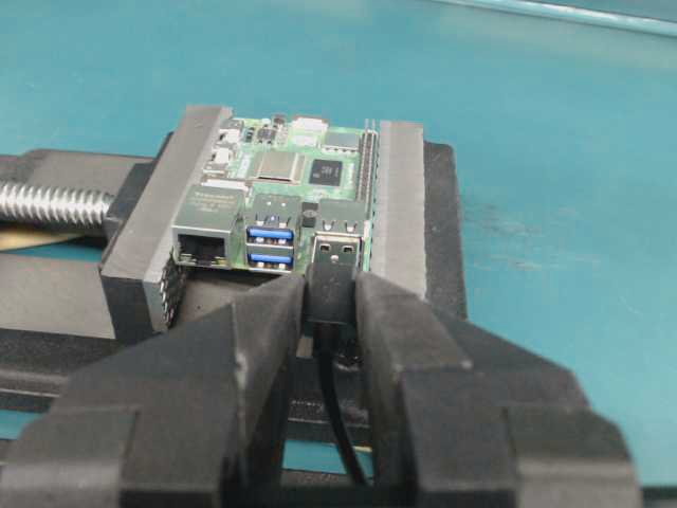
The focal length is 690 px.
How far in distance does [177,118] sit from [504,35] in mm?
250

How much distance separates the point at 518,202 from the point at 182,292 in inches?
7.18

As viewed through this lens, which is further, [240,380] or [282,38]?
[282,38]

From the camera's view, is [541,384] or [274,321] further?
[274,321]

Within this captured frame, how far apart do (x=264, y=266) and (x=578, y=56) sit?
14.33 inches

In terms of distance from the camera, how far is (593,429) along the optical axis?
0.256 feet

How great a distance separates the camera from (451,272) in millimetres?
213

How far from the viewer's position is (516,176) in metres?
0.35

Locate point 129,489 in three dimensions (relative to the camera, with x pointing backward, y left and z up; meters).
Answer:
(-0.078, 0.023, -0.026)

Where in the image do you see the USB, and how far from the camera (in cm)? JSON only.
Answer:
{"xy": [333, 280], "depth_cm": 16.8}

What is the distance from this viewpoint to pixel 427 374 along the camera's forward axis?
0.09 meters

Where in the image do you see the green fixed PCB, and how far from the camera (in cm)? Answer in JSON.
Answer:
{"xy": [286, 174], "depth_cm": 23.5}

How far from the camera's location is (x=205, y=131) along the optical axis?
0.834ft

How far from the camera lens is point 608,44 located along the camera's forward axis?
1.610 ft

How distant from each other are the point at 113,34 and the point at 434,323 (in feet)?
1.40

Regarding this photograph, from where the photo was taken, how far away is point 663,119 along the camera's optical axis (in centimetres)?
41.0

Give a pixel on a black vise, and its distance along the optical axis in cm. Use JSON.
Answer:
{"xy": [408, 202], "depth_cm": 22.8}

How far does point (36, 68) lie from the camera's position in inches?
16.64

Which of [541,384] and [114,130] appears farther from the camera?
[114,130]

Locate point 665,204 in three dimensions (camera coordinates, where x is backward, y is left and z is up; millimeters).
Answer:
(-339, -164, 29)
